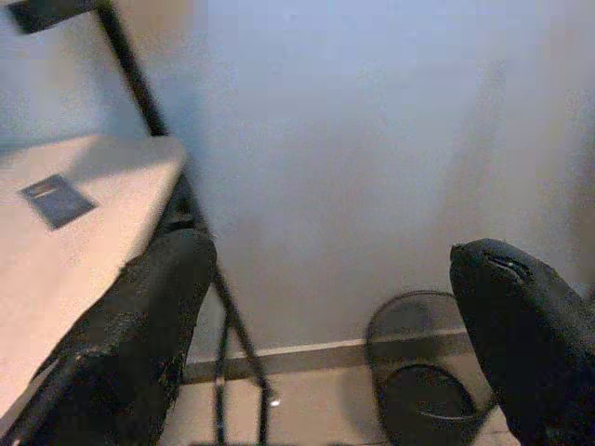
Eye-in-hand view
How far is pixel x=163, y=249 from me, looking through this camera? 3.3 inches.
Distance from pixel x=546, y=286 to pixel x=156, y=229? 15.2 inches.
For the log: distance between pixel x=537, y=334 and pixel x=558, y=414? 0.5 inches.
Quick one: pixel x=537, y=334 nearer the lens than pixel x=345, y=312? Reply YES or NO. YES.
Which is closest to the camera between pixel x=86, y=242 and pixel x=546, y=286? Pixel x=546, y=286.
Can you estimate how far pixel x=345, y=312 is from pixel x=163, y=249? 30.8 inches.
